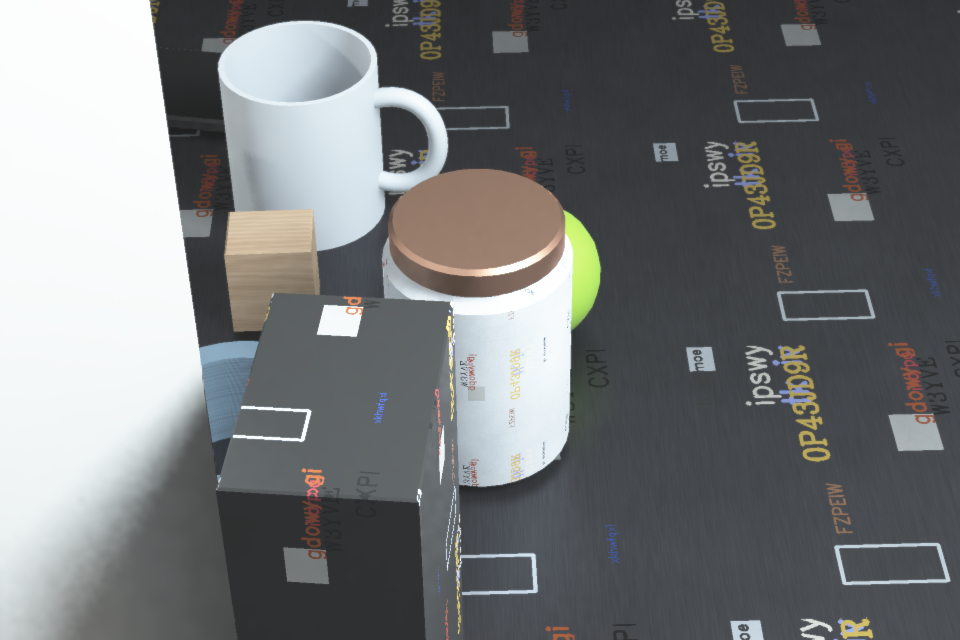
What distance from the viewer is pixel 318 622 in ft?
2.097

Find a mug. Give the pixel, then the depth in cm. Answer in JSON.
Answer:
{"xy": [315, 135], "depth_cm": 95.6}

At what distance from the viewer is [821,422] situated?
0.894m

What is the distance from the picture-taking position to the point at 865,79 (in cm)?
112.1

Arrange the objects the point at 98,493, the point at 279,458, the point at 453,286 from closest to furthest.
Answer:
1. the point at 279,458
2. the point at 98,493
3. the point at 453,286

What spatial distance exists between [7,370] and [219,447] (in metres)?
0.273

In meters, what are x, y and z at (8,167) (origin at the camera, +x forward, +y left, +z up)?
(0.579, 0.143, 0.046)

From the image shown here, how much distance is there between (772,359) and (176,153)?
36.3 cm

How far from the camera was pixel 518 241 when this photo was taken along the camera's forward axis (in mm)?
798

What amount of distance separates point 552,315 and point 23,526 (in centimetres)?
25.4

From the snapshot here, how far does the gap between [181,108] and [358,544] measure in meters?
0.534

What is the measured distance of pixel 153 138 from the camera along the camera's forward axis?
608 mm

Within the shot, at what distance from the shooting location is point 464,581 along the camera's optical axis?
82.0 centimetres

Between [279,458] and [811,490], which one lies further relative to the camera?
[811,490]

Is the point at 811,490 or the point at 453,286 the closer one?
the point at 453,286

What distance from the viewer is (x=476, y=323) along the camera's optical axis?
31.31 inches

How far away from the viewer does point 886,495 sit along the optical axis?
0.856m

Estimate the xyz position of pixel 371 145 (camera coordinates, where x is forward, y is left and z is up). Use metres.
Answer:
(0.986, 0.056, 0.090)
